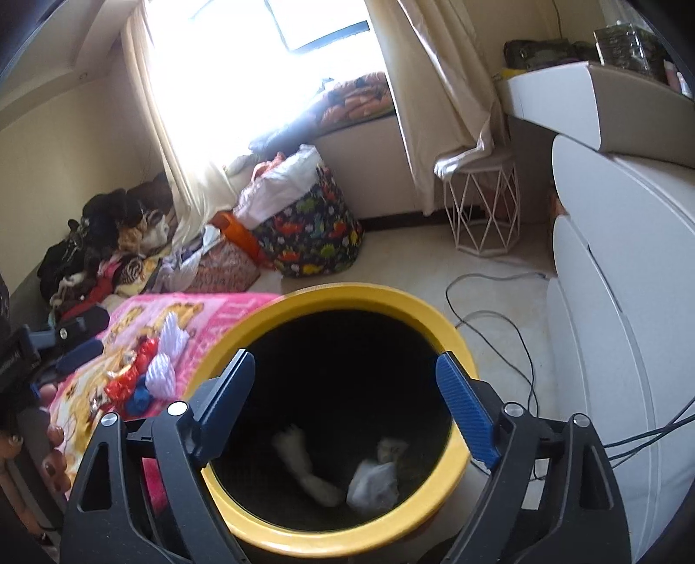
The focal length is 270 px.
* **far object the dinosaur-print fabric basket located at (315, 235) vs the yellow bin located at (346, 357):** dinosaur-print fabric basket
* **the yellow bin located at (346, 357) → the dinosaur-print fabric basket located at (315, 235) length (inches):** 38.3
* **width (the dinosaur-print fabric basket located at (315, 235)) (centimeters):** 50.4
